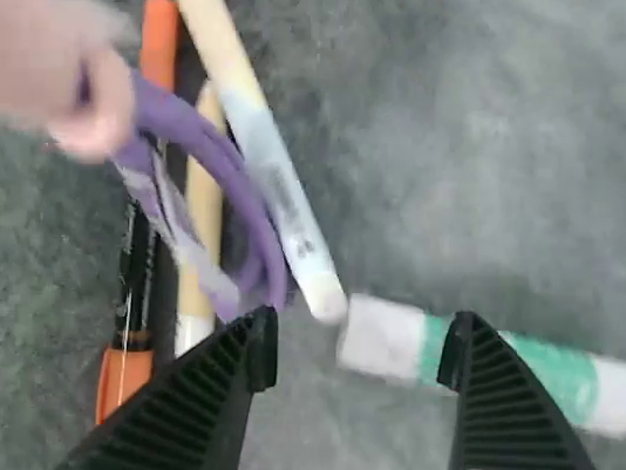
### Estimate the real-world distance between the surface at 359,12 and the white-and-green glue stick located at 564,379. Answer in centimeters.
12.6

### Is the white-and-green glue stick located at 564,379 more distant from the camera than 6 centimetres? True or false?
True

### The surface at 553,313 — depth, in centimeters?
16.3

